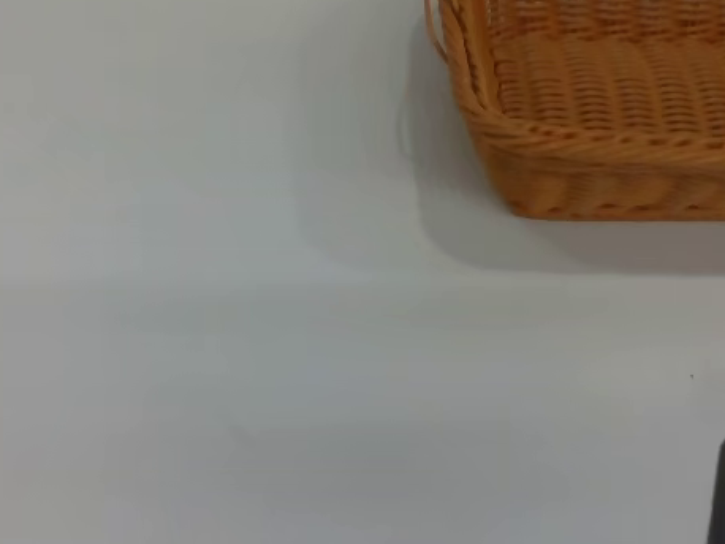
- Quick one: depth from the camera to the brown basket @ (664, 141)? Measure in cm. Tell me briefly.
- 41.7 cm.
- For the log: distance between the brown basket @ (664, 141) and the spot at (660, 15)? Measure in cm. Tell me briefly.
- 17.2 cm or so.
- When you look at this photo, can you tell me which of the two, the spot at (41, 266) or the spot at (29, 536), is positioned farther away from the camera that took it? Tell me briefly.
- The spot at (41, 266) is the more distant one.
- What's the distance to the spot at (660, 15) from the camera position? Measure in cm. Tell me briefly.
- The spot at (660, 15) sits about 55.6 cm away.
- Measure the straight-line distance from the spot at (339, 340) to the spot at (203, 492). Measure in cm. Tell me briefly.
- That's roughly 9.2 cm.
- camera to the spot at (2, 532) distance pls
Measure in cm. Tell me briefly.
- 40.3 cm.
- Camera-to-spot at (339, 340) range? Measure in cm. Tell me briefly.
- I'd estimate 45.3 cm.
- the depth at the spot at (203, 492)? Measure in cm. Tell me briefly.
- Looks like 41.1 cm.
